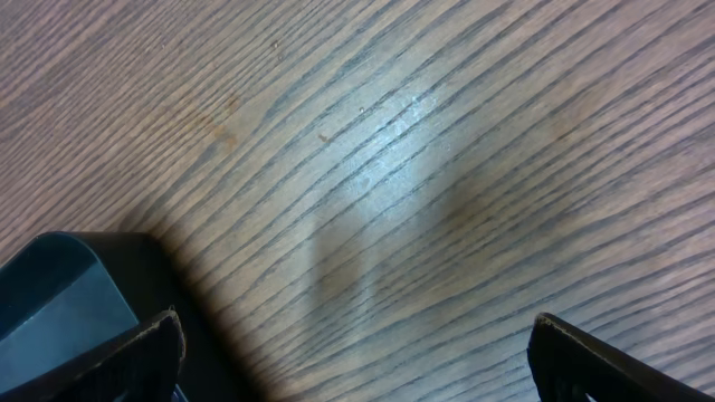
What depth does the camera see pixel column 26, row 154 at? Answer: About 8.2 inches
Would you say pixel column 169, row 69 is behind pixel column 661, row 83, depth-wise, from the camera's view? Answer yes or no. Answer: Yes
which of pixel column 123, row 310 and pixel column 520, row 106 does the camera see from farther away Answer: Pixel column 123, row 310
